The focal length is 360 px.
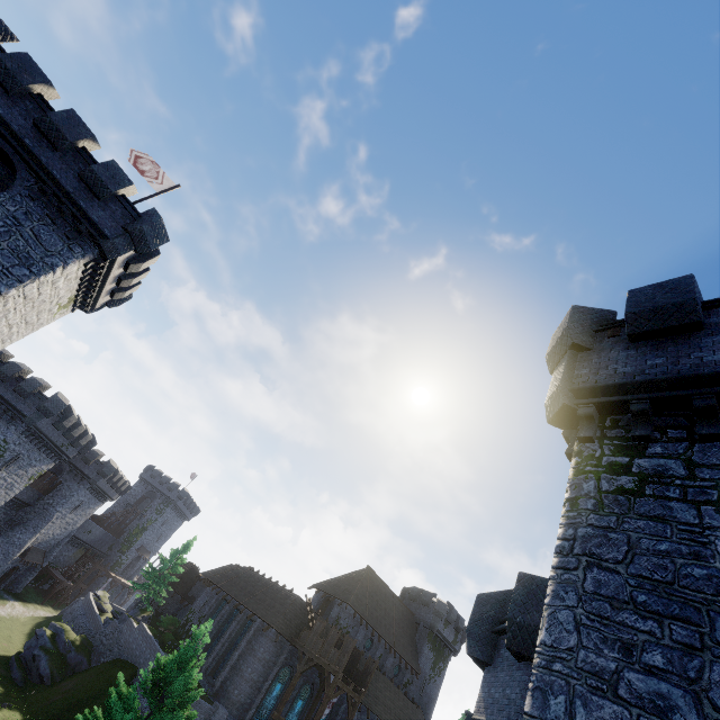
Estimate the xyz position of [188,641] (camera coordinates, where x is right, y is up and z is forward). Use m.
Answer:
(-7.36, -12.08, 15.44)

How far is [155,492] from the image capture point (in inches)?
2928

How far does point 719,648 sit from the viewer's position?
450 centimetres

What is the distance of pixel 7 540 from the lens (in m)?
42.4

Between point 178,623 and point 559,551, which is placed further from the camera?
point 178,623

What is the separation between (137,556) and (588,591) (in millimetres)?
88697

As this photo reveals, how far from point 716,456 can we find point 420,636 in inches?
2113

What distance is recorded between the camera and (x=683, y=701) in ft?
14.2

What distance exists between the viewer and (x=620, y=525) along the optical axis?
6238 mm

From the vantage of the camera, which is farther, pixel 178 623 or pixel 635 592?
pixel 178 623

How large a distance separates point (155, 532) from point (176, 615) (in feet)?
105

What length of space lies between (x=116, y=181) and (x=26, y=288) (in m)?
6.44

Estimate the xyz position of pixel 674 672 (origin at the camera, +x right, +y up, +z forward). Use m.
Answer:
(3.97, -3.95, 4.55)

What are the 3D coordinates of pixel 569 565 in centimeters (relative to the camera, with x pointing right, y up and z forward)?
(363, -355, 623)

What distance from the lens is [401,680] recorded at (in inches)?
1676

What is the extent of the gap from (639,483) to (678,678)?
297cm

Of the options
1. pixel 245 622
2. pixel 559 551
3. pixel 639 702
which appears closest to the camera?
pixel 639 702

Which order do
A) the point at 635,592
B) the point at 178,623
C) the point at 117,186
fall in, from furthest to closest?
the point at 178,623 → the point at 117,186 → the point at 635,592

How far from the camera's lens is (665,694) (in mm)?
4449

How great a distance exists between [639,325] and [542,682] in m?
7.71

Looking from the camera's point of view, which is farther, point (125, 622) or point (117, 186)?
point (125, 622)

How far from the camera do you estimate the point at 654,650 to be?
4.80 m

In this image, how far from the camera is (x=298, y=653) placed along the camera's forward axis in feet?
98.2
